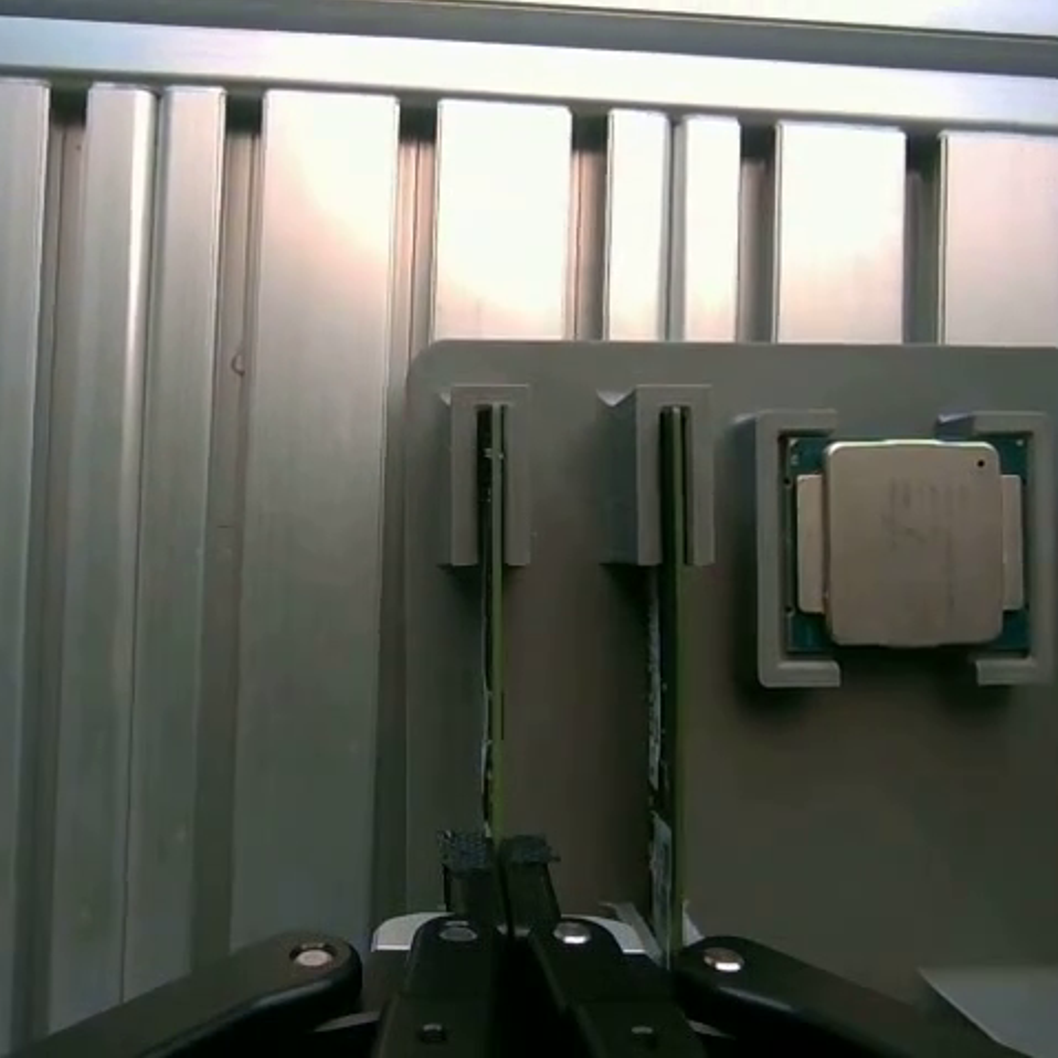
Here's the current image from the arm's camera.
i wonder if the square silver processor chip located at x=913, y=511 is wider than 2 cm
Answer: Yes.
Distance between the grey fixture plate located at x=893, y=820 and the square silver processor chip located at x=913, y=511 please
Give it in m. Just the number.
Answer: 0.070
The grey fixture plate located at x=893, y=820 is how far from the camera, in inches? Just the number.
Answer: 7.6
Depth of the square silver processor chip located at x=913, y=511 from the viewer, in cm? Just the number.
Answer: 18.0
